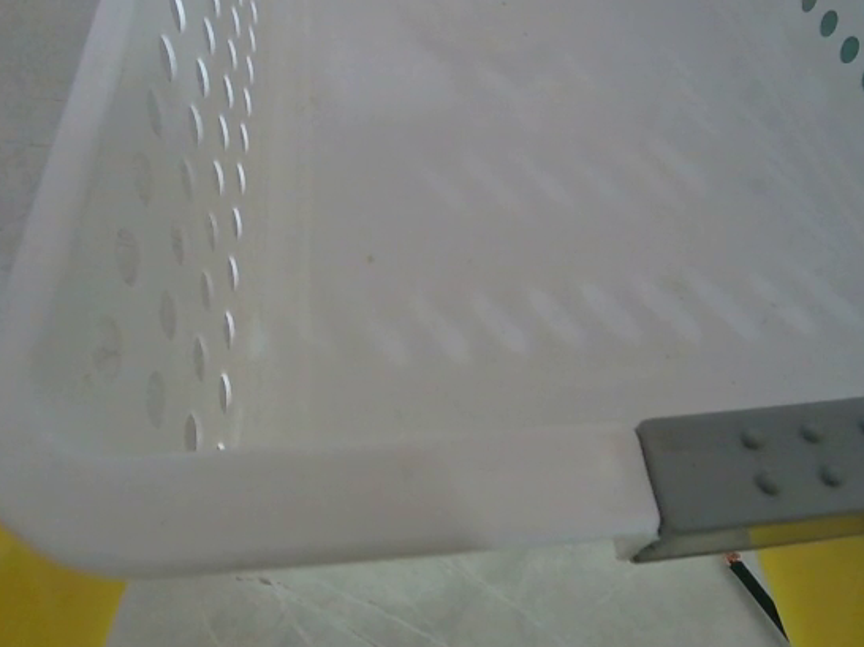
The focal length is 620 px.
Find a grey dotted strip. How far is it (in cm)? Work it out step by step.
Location: (804, 476)
Endpoints: (781, 407), (795, 544)
Size in pixels = sqrt((795 - 781)^2 + (544 - 407)^2) = 138 px
Physical size ≈ 1.4 cm
Depth = focal length * physical size / size in pixels = 620 * 1.4 / 138 = 6.3 cm
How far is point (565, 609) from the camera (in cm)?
12.6
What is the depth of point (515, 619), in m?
0.125
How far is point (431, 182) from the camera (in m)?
0.186
